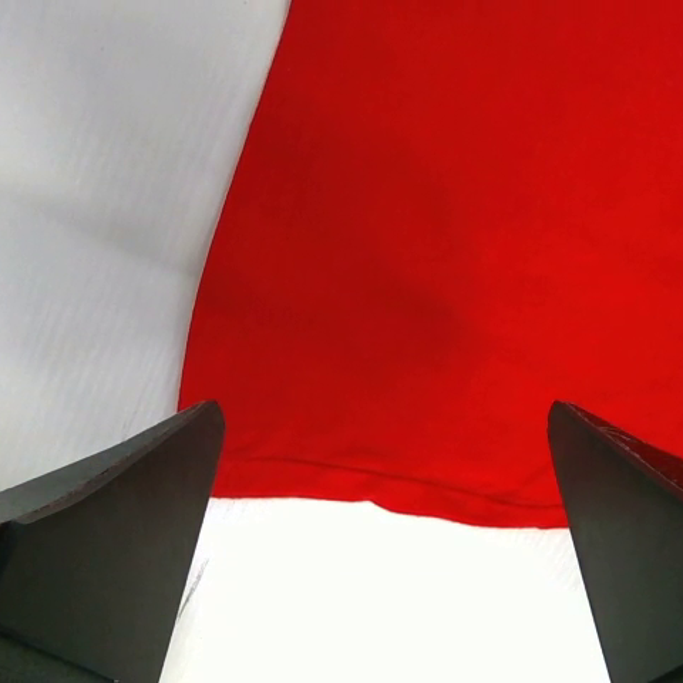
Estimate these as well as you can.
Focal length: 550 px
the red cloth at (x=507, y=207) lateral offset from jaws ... Right: 2 inches
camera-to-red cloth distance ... 7 inches
